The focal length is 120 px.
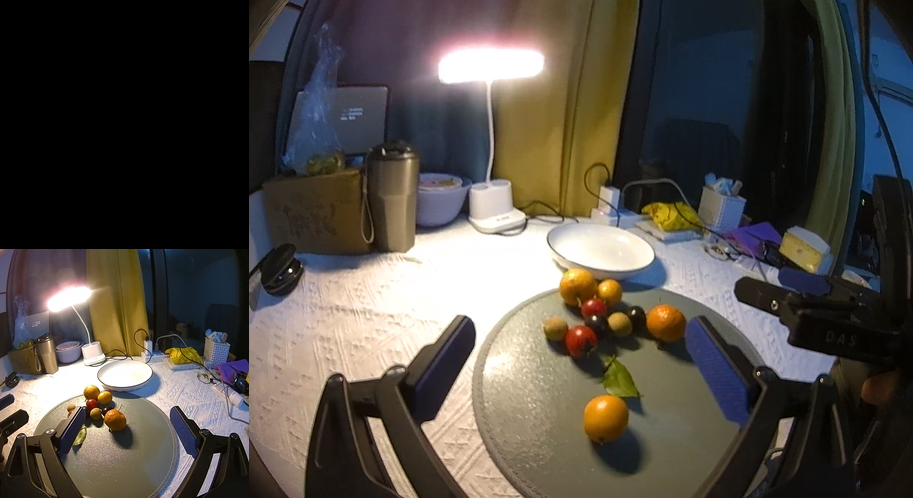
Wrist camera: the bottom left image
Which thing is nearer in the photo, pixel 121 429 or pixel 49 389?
pixel 121 429

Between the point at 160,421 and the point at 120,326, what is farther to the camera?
the point at 120,326

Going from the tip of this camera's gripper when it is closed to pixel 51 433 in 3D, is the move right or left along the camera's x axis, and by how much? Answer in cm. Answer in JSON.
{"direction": "left", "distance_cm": 5.6}

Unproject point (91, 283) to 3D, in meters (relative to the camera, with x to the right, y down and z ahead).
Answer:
(-0.139, -0.379, 0.375)

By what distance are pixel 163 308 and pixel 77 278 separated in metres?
0.447

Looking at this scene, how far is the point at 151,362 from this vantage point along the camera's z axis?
492 mm

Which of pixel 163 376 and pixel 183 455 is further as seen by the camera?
pixel 163 376

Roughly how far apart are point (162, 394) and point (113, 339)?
1.147ft

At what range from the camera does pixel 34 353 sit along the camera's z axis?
0.382 m

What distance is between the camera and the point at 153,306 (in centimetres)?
48.8

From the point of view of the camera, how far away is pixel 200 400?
264 millimetres

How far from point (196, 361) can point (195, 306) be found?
327 millimetres

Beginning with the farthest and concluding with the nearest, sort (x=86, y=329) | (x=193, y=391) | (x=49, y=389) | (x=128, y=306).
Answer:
(x=86, y=329)
(x=128, y=306)
(x=49, y=389)
(x=193, y=391)

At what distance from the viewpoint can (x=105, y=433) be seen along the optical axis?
0.212 metres

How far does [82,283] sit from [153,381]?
542 millimetres

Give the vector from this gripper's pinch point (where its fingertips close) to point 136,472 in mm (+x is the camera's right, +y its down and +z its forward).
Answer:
(14, 121, 10)

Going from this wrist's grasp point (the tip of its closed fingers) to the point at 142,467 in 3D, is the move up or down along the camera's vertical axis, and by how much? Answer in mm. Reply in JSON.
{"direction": "down", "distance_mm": 116}

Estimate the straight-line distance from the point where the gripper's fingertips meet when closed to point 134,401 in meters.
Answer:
0.170

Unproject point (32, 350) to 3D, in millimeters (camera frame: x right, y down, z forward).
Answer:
(-385, -98, 372)

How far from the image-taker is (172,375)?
1.279ft

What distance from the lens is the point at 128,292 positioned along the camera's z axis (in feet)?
1.305

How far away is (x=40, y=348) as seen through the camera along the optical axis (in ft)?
1.229

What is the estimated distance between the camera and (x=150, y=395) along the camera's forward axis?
31.3cm

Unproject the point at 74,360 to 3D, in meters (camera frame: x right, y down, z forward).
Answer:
(-0.242, -0.061, 0.530)

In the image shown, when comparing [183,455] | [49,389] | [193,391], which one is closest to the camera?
[183,455]

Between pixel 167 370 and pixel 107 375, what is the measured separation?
222 millimetres

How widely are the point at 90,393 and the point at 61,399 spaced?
0.112 m
